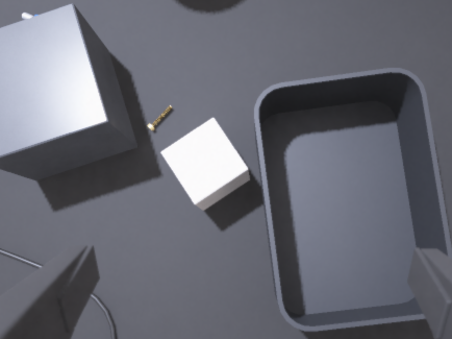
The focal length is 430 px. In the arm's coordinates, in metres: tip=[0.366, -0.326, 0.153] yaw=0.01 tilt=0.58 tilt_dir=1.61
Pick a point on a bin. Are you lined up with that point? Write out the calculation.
Bin: at (348, 195)
Going straight down, the gripper lands at: (257, 258)
Gap right in the picture ~ 0.062 m
Gap up in the picture ~ 0.043 m
Picture right, in the arm's axes = (cos(yaw), sin(yaw)) = (cos(0.01), sin(0.01)) = (1.000, 0.010)
Picture up, in the arm's axes = (-sin(yaw), cos(yaw)) = (-0.010, 1.000)
Move = gap right * picture right + gap up * picture up = 0.062 * (1.000, 0.010) + 0.043 * (-0.010, 1.000) = (0.062, 0.044) m
Goal = tip + move = (0.366, -0.326) + (0.062, 0.044) = (0.428, -0.282) m
Distance to move = sqrt(0.062**2 + 0.044**2) = 0.076 m
Lined up (within 0.02 m)? 0.076 >= 0.02, so no
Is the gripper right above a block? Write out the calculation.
Block: at (206, 164)
Going straight down, the gripper lands at: (257, 258)
Gap right in the picture ~ -0.031 m
Gap up in the picture ~ 0.058 m
Picture right, in the arm's axes = (cos(yaw), sin(yaw)) = (cos(0.01), sin(0.01)) = (1.000, 0.010)
Picture up, in the arm's axes = (-sin(yaw), cos(yaw)) = (-0.010, 1.000)
Move = gap right * picture right + gap up * picture up = -0.031 * (1.000, 0.010) + 0.058 * (-0.010, 1.000) = (-0.032, 0.058) m
Goal = tip + move = (0.366, -0.326) + (-0.032, 0.058) = (0.334, -0.268) m
Distance to move = sqrt((-0.032)**2 + 0.058**2) = 0.066 m
Lined up (within 0.02 m)? 0.066 >= 0.02, so no
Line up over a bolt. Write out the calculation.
Bolt: at (158, 119)
Going straight down, the gripper lands at: (257, 258)
Gap right in the picture ~ -0.071 m
Gap up in the picture ~ 0.099 m
Picture right, in the arm's axes = (cos(yaw), sin(yaw)) = (cos(0.01), sin(0.01)) = (1.000, 0.010)
Picture up, in the arm's axes = (-sin(yaw), cos(yaw)) = (-0.010, 1.000)
Move = gap right * picture right + gap up * picture up = -0.071 * (1.000, 0.010) + 0.099 * (-0.010, 1.000) = (-0.072, 0.098) m
Goal = tip + move = (0.366, -0.326) + (-0.072, 0.098) = (0.294, -0.228) m
Distance to move = sqrt((-0.072)**2 + 0.098**2) = 0.122 m
Already lined up (within 0.02 m)? 0.122 >= 0.02, so no
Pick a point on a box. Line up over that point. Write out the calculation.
Box: at (43, 95)
Going straight down, the gripper lands at: (257, 258)
Gap right in the picture ~ -0.126 m
Gap up in the picture ~ 0.095 m
Picture right, in the arm's axes = (cos(yaw), sin(yaw)) = (cos(0.01), sin(0.01)) = (1.000, 0.010)
Picture up, in the arm's axes = (-sin(yaw), cos(yaw)) = (-0.010, 1.000)
Move = gap right * picture right + gap up * picture up = -0.126 * (1.000, 0.010) + 0.095 * (-0.010, 1.000) = (-0.127, 0.094) m
Goal = tip + move = (0.366, -0.326) + (-0.127, 0.094) = (0.239, -0.232) m
Distance to move = sqrt((-0.127)**2 + 0.094**2) = 0.158 m
Already lined up (within 0.02 m)? 0.158 >= 0.02, so no
